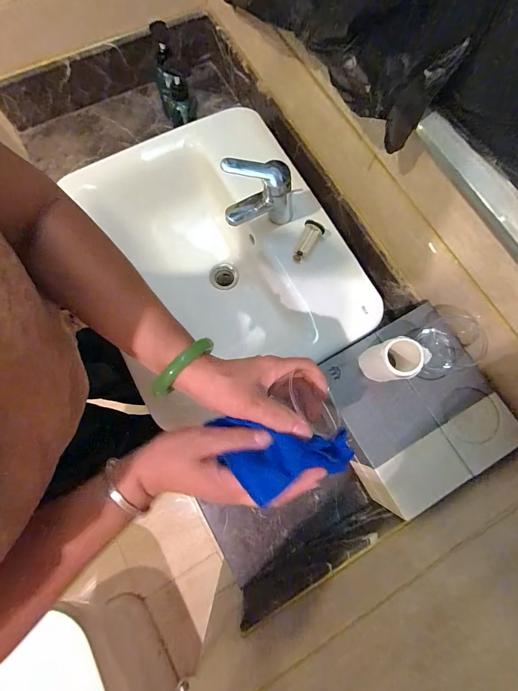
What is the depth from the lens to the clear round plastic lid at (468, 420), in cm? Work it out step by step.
Edges: (443, 417), (502, 417)
True span across the view ≈ 8.8 cm
Span in pixels = 502 − 443 = 59 px
Focal length ≈ 320 px
Distance from the camera = focal length × true span ÷ span in pixels = 320 × 8.8 ÷ 59 = 47.7 cm
